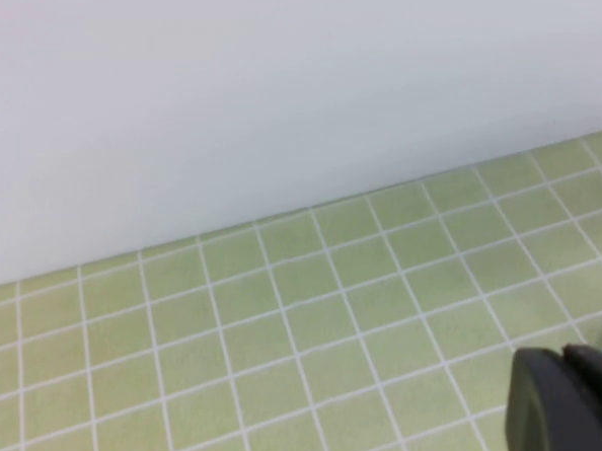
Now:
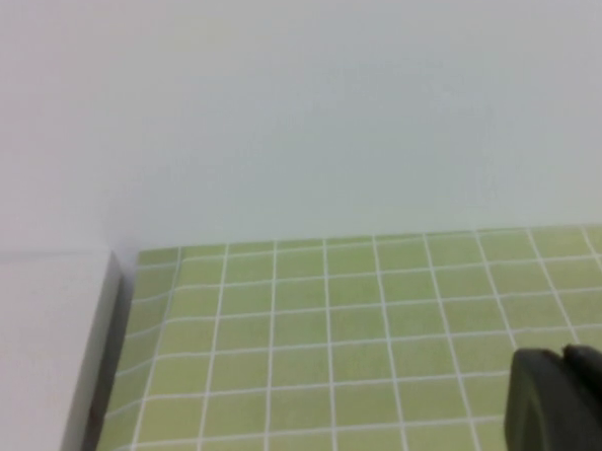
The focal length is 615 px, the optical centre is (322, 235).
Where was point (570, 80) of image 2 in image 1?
[316, 80]
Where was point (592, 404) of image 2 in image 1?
on the gripper
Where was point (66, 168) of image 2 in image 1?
out of view
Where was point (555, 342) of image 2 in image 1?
[344, 367]
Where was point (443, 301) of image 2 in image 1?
[227, 339]
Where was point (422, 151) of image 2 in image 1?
[173, 175]
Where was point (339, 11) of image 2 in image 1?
[9, 43]
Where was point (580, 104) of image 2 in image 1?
[333, 102]
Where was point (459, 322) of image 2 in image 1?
[246, 363]
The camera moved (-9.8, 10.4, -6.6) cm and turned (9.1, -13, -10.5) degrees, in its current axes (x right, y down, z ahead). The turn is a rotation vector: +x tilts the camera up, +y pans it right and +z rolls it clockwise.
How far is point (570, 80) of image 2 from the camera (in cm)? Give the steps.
Match in image 1: (316, 80)
Lens distortion: small
With the camera's turn undone = (316, 80) rotated by (-9.1, 13, 10.5) degrees = (475, 192)
Parallax in y = 192 - 80 = 112 px
Pixels from centre = 192 - 235 = -43 px
Depth = (focal length * move down - pixels from centre * move ahead) / parallax = (615 * 10.4 - (-43) * (-6.6)) / 112 = (6396 - 283.8) / 112 = 6112.2 / 112 = 54.6 cm
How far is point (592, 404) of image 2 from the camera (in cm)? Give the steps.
Match in image 1: it moves with the camera, so can't triangulate
Estimated depth: about 9.1 cm
